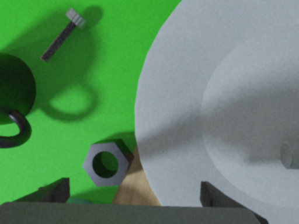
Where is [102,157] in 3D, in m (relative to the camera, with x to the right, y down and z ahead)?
(-0.046, 0.045, 0.199)

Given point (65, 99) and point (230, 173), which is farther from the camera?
point (65, 99)

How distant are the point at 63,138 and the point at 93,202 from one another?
0.073 metres

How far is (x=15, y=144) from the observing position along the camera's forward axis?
0.524 feet

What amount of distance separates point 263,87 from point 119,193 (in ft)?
0.540

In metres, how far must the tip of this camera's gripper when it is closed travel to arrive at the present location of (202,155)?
0.069

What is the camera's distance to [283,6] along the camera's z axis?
157mm

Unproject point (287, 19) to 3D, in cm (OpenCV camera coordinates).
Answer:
(11.1, -7.4, 16.0)

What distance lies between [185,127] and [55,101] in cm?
13.3

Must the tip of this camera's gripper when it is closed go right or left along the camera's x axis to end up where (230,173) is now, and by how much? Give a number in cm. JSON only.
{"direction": "right", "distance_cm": 8.2}

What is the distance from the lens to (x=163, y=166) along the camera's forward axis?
17.2cm

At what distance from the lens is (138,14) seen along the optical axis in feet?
0.609

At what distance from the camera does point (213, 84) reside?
17.4cm

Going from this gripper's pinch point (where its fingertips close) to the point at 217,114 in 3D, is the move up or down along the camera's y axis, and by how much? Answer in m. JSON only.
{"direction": "up", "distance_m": 0.053}

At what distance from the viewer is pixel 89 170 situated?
0.180 m

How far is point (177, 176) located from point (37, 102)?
0.160 m

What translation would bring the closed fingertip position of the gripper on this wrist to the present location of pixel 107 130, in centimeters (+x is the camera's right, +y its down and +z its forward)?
(-3.1, -3.6, 5.5)

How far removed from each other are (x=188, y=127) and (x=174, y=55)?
64 mm

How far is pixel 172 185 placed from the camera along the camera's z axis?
0.171 metres

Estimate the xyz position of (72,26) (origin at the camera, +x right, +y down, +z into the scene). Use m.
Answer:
(-0.071, -0.080, 0.185)

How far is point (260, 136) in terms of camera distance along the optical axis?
0.170 meters

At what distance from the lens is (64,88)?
0.202 m

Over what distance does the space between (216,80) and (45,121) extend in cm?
17.3

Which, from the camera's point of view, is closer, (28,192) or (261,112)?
(261,112)
